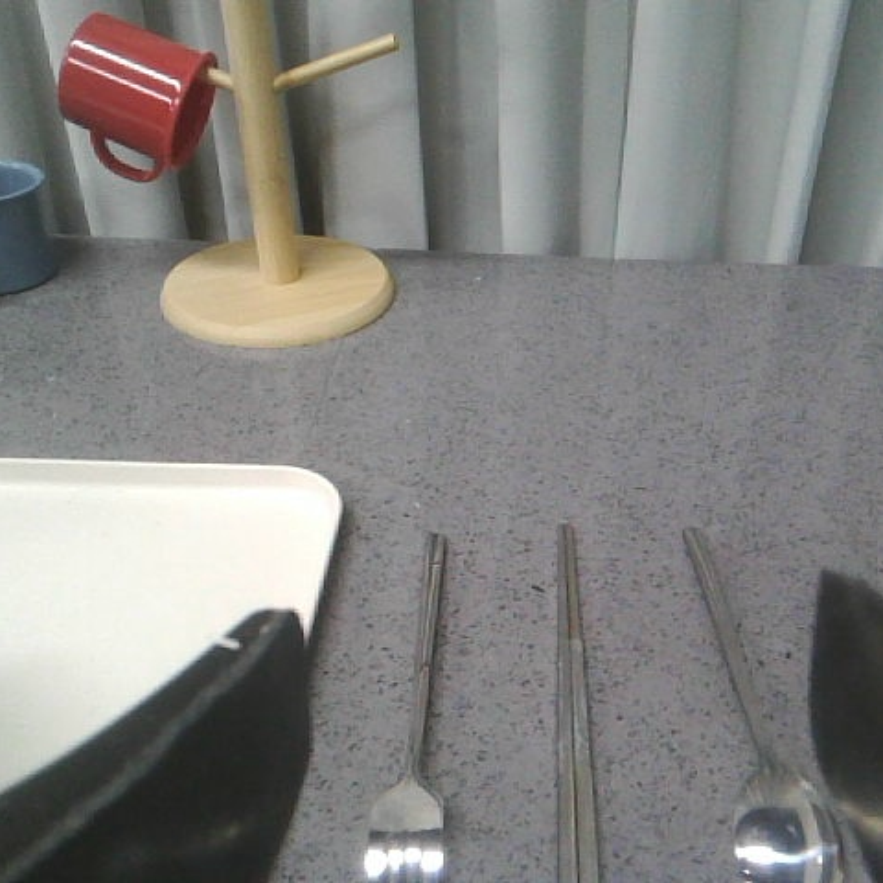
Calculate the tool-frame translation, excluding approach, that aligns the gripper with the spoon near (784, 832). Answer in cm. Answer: It's 7.7 centimeters to the right and 17.2 centimeters down in the gripper's frame.
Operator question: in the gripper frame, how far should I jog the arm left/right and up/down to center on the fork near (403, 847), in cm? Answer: The in-plane displacement from the gripper axis to the fork near (403, 847) amounts to 4.9 centimeters to the left and 15.6 centimeters down.
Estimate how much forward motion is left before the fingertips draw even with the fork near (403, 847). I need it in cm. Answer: About 12.4 centimeters along the axis.
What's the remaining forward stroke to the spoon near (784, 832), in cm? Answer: About 14.7 centimeters, forward only.
